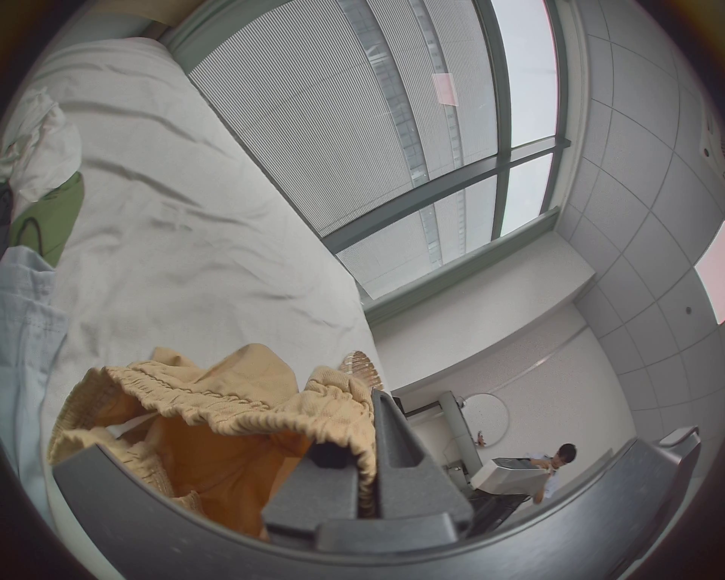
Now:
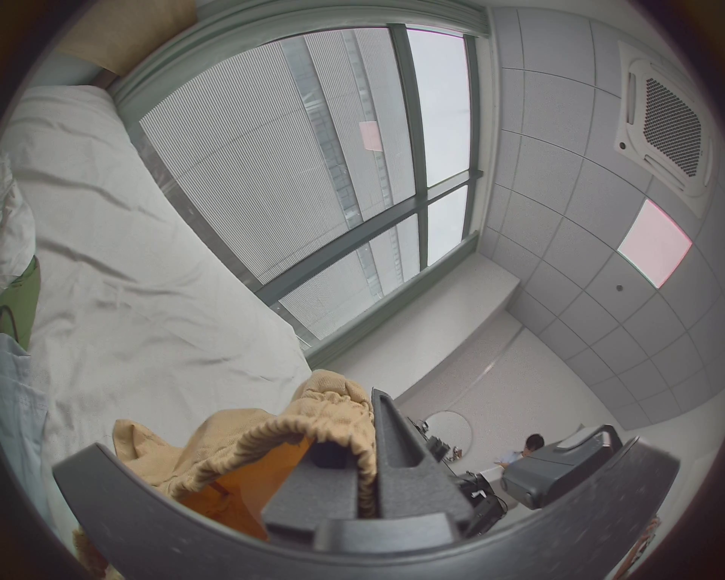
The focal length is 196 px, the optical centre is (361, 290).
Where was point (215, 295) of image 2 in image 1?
[283, 235]
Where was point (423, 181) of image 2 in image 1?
[507, 137]
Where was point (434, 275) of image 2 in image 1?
[504, 247]
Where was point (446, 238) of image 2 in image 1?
[523, 210]
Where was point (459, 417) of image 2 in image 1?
[499, 404]
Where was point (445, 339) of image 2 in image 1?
[506, 319]
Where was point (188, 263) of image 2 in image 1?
[257, 200]
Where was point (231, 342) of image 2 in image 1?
[296, 281]
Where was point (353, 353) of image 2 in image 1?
[408, 315]
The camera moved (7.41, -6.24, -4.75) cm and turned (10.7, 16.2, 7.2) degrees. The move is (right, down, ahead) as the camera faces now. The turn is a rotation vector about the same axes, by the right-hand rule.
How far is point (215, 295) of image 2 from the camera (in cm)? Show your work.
Same point in image 1: (283, 235)
Lens distortion: too large to triangulate
Estimated depth: about 71.5 cm
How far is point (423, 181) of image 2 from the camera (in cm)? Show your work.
Same point in image 1: (507, 137)
Lens distortion: too large to triangulate
Estimated depth: about 159.5 cm
